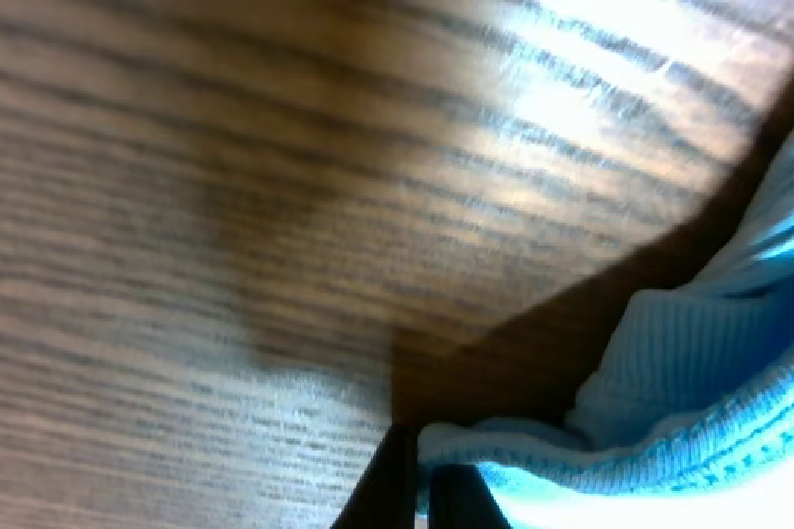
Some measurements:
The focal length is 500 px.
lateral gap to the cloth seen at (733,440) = 0.048 m to the right
